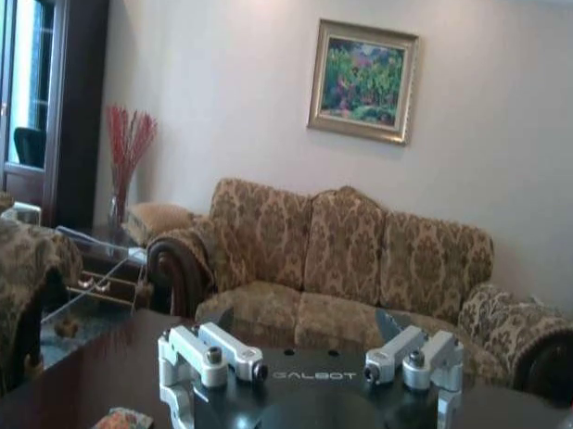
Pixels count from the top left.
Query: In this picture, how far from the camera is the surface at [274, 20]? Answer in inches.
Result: That's 96.1 in.
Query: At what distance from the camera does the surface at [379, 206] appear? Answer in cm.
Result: That's 240.1 cm.
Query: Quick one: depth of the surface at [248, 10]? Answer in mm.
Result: It's roughly 2458 mm from the lens.
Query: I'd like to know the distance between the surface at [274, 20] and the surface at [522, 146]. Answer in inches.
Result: It comes to 81.8 in.
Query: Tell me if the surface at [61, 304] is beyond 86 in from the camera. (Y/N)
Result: N
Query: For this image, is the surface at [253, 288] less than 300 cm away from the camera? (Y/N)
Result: Y
